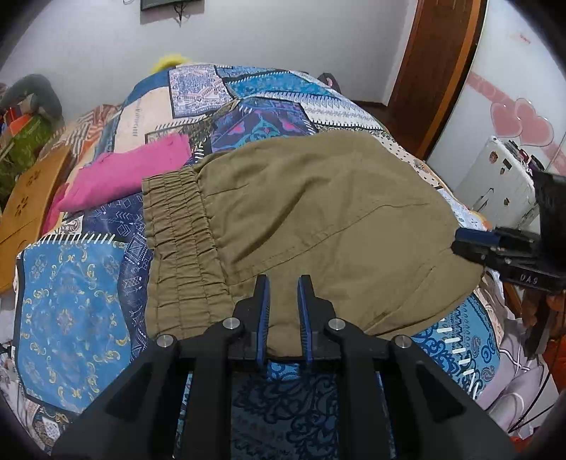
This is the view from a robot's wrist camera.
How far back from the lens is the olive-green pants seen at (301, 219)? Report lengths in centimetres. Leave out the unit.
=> 18.1
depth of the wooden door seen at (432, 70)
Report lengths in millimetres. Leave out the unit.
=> 1248
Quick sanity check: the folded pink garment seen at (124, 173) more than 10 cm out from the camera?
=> yes
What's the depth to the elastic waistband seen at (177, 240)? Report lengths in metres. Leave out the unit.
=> 0.152
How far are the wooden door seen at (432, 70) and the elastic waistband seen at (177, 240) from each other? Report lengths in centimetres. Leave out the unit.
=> 233.4
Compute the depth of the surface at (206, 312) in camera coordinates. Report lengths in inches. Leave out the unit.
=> 4.6
